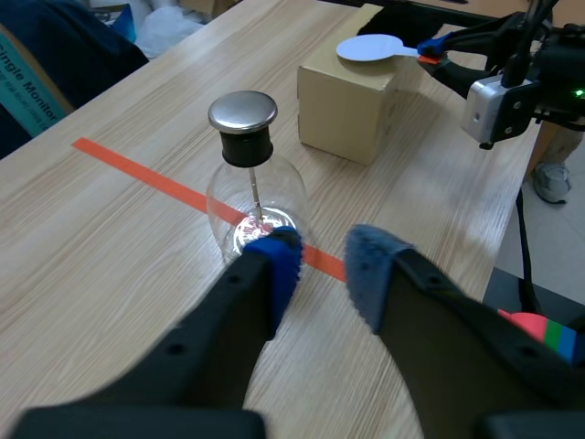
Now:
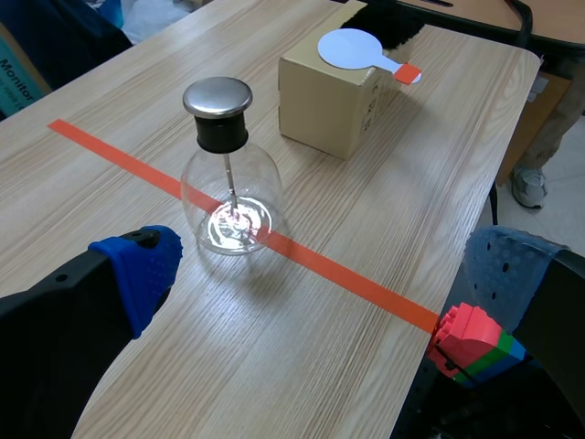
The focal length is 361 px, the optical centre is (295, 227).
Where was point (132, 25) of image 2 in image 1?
[145, 39]
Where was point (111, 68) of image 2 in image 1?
[129, 84]
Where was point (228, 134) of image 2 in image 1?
[253, 148]
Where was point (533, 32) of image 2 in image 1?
[553, 24]
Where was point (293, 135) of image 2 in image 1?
[314, 143]
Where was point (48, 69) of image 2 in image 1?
[70, 89]
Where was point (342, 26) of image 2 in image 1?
[360, 31]
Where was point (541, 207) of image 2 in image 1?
[566, 201]
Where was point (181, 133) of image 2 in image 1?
[202, 146]
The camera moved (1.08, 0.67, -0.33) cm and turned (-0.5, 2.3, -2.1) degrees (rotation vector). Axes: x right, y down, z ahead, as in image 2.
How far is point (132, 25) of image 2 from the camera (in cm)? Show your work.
Match in image 1: (145, 39)
Lens distortion: small
Corrected for the turn = (145, 39) rotated by (0.5, -2.3, 2.1) degrees = (134, 26)
Disparity in x = 134 - 132 = 2 px, too small to triangulate
Depth ≈ 201.5 cm
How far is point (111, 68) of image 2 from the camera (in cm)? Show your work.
Match in image 1: (129, 84)
Lens distortion: small
Corrected for the turn = (129, 84) rotated by (0.5, -2.3, 2.1) degrees = (116, 71)
Disparity in x = 116 - 111 = 5 px, too small to triangulate
Depth ≈ 55.3 cm
